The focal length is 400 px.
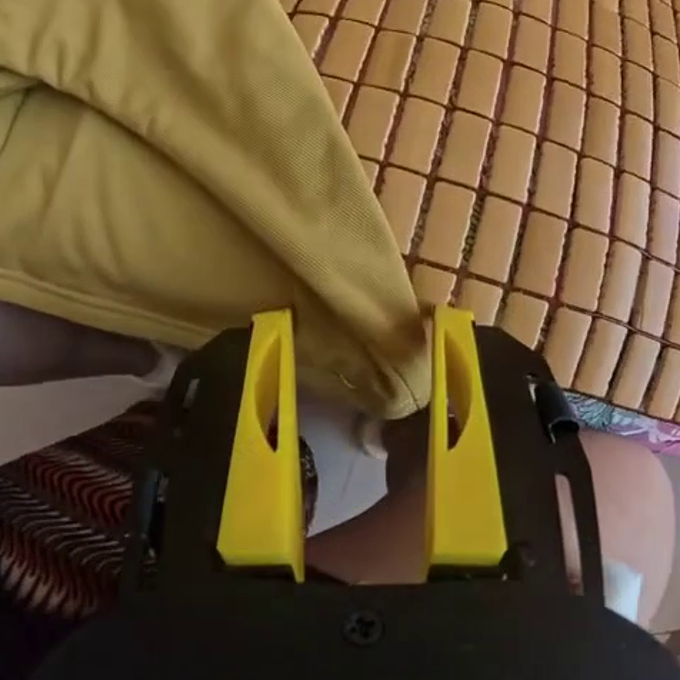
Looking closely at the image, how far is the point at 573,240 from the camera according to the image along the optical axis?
16.4 centimetres

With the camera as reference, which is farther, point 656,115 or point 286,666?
point 656,115

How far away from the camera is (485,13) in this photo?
0.522 feet

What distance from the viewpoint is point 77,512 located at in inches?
11.96

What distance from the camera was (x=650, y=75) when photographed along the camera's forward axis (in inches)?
6.12

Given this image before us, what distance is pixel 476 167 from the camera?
0.165 m

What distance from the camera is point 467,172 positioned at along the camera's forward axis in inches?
6.53

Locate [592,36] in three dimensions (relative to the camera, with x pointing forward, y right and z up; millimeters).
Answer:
(158, 145, 173)

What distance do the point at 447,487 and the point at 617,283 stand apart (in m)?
0.160

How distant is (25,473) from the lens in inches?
12.68

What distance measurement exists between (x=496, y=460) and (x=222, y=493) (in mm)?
52

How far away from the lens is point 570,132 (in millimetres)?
162

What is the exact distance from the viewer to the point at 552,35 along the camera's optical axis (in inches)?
6.33

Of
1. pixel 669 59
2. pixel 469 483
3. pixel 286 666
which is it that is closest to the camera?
pixel 286 666

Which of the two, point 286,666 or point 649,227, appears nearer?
point 286,666

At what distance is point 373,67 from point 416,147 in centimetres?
4.8

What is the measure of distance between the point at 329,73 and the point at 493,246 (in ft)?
0.380

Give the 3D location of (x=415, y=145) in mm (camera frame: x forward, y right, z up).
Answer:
(167, 34, 89)

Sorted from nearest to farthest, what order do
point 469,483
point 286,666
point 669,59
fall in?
point 286,666, point 469,483, point 669,59

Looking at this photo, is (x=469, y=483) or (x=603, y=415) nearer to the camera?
(x=469, y=483)

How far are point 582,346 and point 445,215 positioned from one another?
0.299ft

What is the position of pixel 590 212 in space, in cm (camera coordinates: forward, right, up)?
(16.3, 12.2, 6.0)

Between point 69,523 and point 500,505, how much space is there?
0.370m
